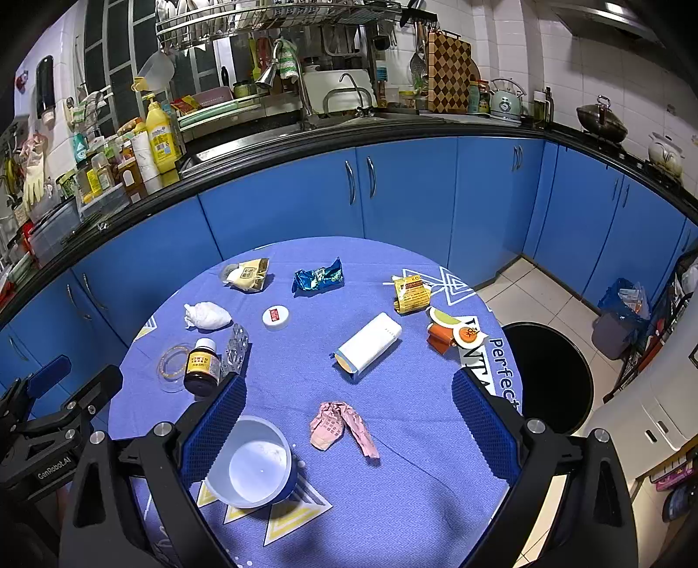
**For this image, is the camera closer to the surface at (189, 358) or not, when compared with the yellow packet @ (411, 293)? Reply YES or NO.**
YES

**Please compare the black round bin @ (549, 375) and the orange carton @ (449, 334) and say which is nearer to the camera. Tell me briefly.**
The orange carton, by the look of it.

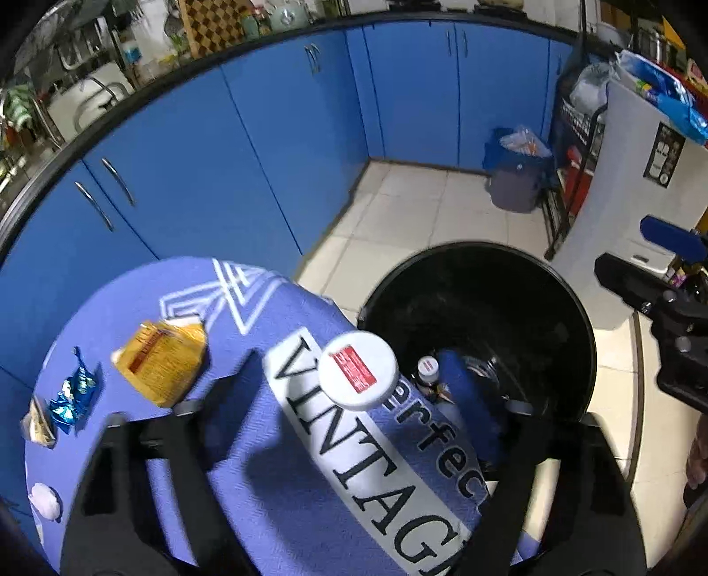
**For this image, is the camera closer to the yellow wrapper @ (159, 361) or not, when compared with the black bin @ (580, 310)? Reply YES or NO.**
YES

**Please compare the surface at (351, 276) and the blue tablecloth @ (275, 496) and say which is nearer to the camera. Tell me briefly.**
The blue tablecloth @ (275, 496), by the look of it.

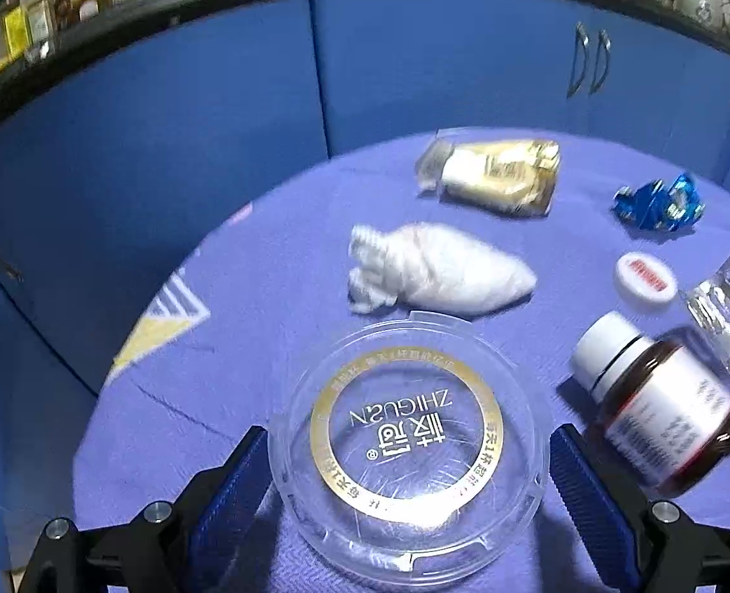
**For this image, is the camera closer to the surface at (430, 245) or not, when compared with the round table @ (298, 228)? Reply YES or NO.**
YES

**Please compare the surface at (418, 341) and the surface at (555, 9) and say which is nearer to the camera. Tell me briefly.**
The surface at (418, 341), by the look of it.

